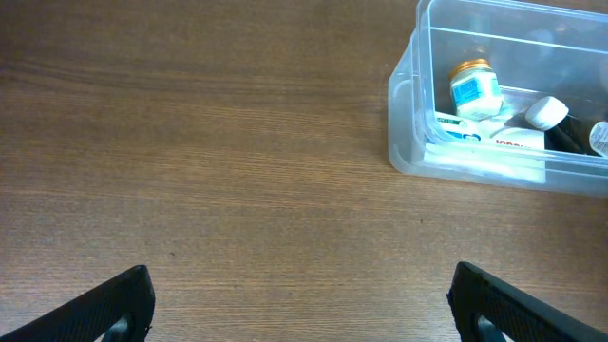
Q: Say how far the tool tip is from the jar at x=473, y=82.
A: About 27.8 centimeters straight-line.
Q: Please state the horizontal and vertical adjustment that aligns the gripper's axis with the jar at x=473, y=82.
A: You'd move 15.9 centimeters right and 2.1 centimeters up.
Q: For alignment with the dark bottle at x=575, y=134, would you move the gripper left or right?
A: My answer: right.
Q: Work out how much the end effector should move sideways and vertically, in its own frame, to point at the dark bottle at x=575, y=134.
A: Go 26.5 centimeters right and 2.6 centimeters down.
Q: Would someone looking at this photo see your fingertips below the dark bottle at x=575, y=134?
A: Yes.
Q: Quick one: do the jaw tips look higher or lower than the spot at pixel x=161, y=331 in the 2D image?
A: In the 2D image, the jaw tips appear higher than the spot at pixel x=161, y=331.
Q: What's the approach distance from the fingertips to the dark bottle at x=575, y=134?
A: I'd say 21.4 centimeters.
